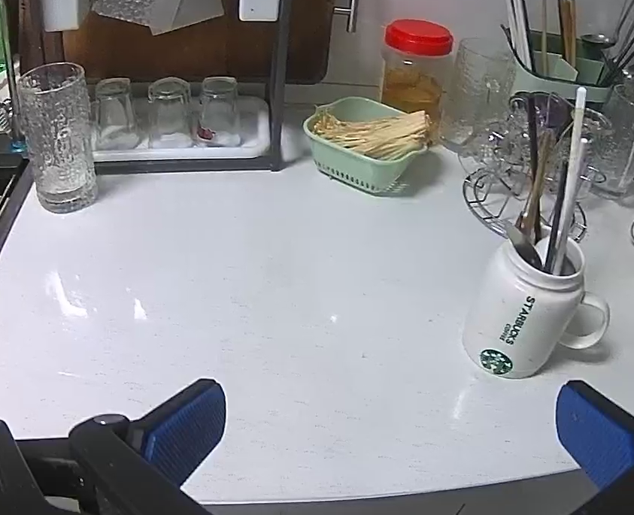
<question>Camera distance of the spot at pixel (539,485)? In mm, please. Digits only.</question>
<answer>431</answer>
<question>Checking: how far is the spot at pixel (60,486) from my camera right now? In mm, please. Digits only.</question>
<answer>93</answer>
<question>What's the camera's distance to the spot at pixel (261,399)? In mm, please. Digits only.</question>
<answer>467</answer>
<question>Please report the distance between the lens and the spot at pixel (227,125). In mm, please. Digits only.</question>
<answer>716</answer>
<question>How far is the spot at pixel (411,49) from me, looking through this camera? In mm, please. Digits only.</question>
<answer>696</answer>
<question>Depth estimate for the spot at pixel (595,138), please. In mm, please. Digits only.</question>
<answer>653</answer>
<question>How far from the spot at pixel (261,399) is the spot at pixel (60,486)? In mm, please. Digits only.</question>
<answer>381</answer>
